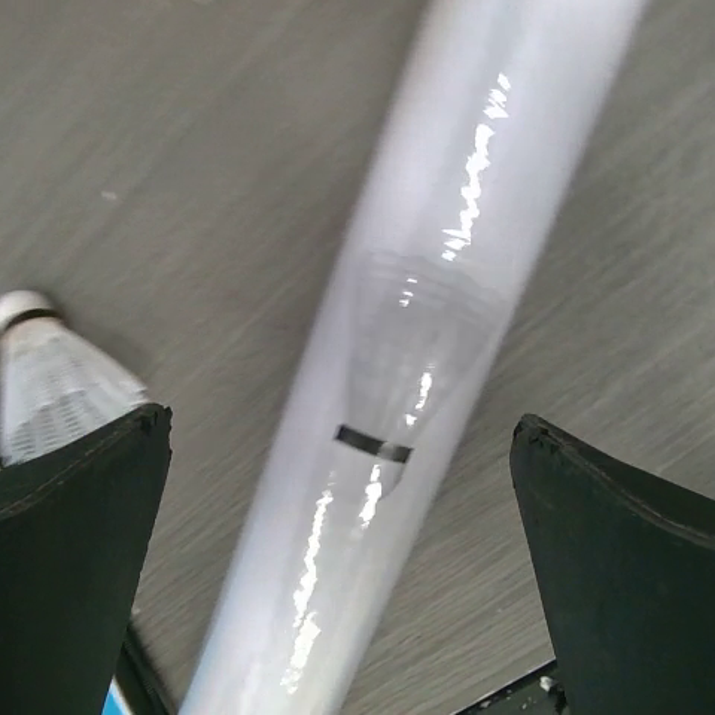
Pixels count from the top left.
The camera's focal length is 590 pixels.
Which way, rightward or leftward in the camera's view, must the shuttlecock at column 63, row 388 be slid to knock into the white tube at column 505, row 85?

Rightward.

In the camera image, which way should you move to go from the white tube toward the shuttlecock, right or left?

Left.

